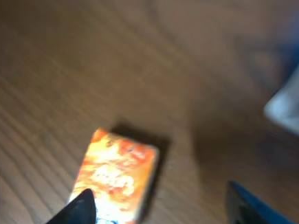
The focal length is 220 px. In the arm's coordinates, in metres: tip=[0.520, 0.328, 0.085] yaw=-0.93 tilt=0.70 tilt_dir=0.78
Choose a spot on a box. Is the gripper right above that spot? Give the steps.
Box: pixel (116, 181)
Going straight down, the gripper lands at: (167, 194)
Gap right in the picture ≈ -0.036 m
Gap up in the picture ≈ 0.009 m
Picture right, in the arm's axes = (cos(yaw), sin(yaw)) = (cos(-0.93), sin(-0.93)) = (0.598, -0.802)
Picture up, in the arm's axes = (-sin(yaw), cos(yaw)) = (0.802, 0.598)
Move = gap right × picture right + gap up × picture up = -0.036 × (0.598, -0.802) + 0.009 × (0.802, 0.598) = (-0.014, 0.034) m
Goal = tip + move = (0.520, 0.328) + (-0.014, 0.034) = (0.506, 0.362) m
Length of the move = √((-0.014)² + 0.034²) = 0.037 m
Lined up (within 0.02 m)? 0.037 ≥ 0.02, so no
